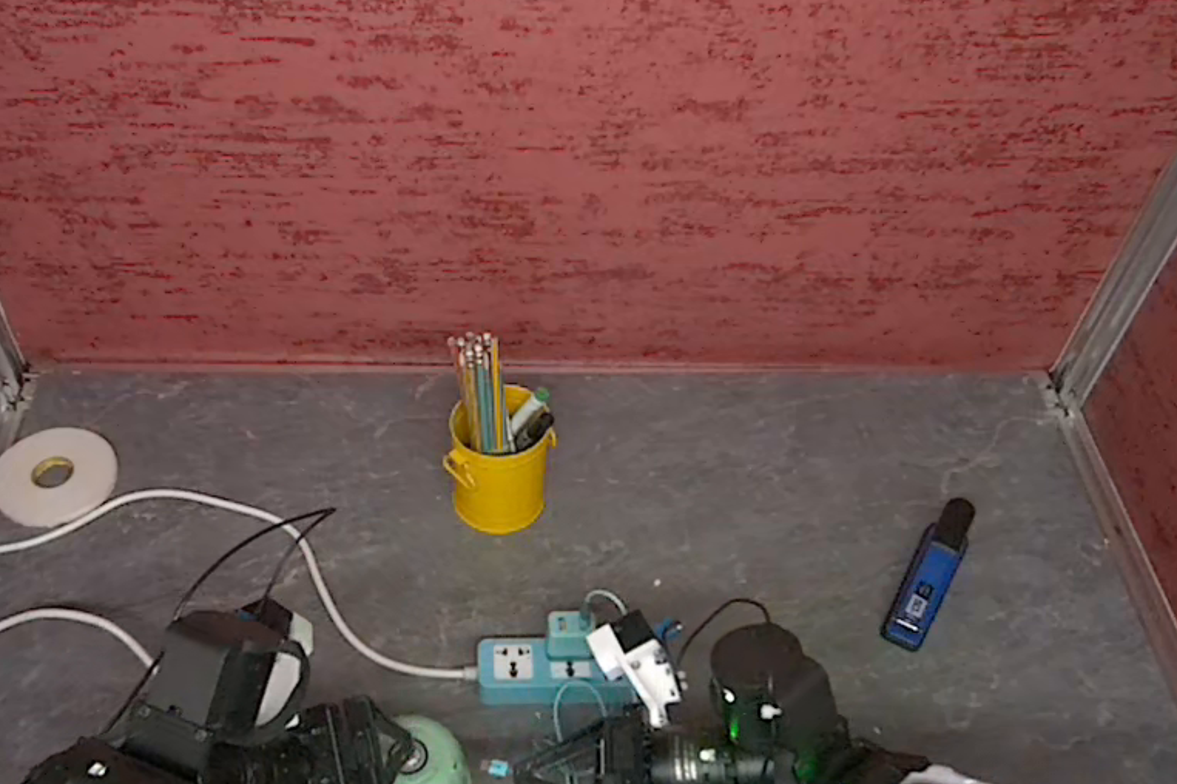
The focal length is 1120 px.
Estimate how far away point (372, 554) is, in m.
1.080
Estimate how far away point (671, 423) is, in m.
1.188
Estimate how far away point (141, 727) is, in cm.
62.8
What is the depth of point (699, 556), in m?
1.082
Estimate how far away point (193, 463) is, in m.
1.154
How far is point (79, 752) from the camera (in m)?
0.593
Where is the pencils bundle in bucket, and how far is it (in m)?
(483, 434), 1.042 m
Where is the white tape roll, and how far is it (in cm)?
(37, 488), 112.5 cm
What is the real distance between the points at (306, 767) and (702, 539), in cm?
52.3
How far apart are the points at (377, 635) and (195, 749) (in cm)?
41.0
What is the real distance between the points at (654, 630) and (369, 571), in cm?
35.5
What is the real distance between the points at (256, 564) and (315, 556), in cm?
5.7
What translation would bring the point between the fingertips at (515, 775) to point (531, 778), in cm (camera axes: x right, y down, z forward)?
1.1, 0.0, -1.0
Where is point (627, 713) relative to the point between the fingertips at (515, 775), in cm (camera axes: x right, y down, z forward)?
7.2, -5.6, -5.7
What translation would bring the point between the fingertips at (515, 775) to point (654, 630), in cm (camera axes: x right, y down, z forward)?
10.1, -10.2, 1.4
